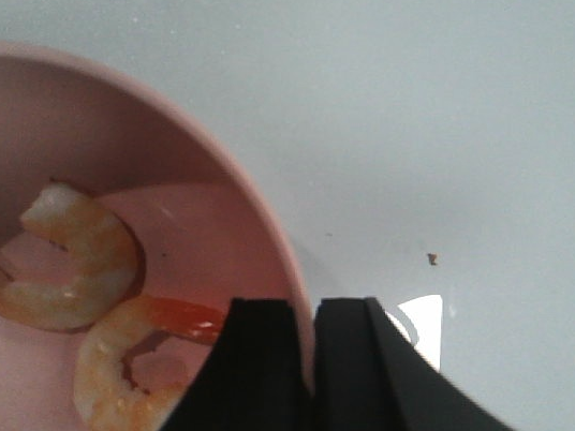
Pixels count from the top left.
The point at (89, 391) is at a depth of 6.4 inches.
The segment joining the point at (454, 33) and the point at (118, 294) has a length of 5.2 inches.
In camera coordinates, the point at (454, 33) has a depth of 6.4 inches.
